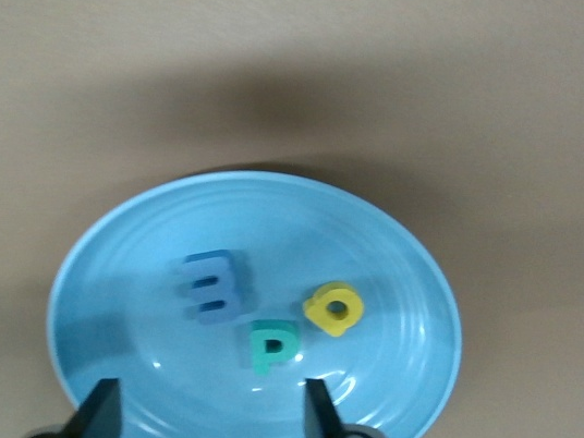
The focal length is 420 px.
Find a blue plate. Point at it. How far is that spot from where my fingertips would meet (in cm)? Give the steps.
Where the fingertips would meet: at (212, 396), depth ≈ 16.4 cm
Blue plate: at (217, 423), depth ≈ 24.2 cm
Ahead = object depth - fingertip depth = 24.2 - 16.4 = 7.8 cm
Right of the fingertips ≈ -0.2 cm
Down from the fingertips ≈ 4.5 cm
Straight-line distance = sqrt(ahead^2 + right^2 + down^2) = sqrt(7.8^2 + (-0.2)^2 + 4.5^2) = 9.0 cm
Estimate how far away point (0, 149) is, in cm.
19.1
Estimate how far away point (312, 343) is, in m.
0.216
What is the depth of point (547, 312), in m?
0.210
